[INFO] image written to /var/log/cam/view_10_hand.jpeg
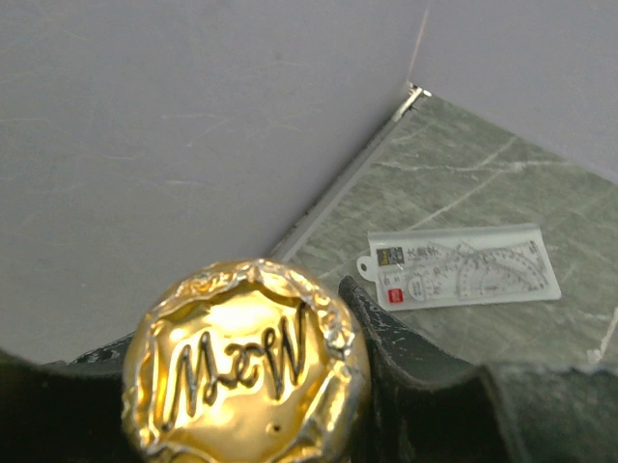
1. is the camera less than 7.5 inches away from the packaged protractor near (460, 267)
no
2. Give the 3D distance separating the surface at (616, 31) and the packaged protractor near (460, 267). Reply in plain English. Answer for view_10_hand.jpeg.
I get 10.1 inches.
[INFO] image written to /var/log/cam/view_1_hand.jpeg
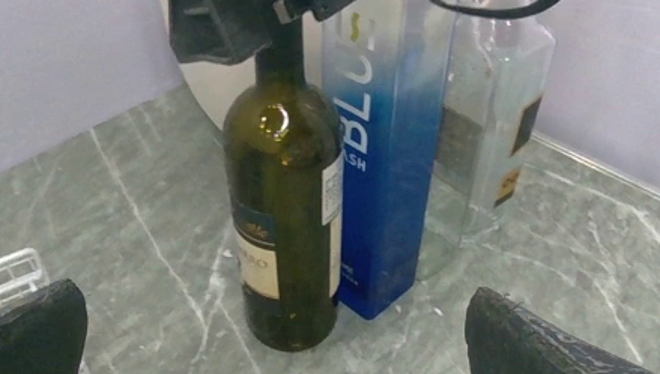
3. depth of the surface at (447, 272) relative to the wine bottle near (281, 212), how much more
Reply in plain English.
The surface at (447, 272) is farther by 6.5 inches.
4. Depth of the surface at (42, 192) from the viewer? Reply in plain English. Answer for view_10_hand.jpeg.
Looks like 6.7 inches.
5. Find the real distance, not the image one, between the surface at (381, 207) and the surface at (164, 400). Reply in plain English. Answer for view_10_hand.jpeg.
Around 15.6 inches.
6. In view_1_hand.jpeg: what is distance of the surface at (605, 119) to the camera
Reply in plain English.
27.8 inches from the camera.
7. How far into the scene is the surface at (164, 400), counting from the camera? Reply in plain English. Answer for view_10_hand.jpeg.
It's roughly 2.4 inches from the lens.
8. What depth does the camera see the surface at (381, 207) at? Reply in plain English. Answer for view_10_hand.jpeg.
About 17.4 inches.
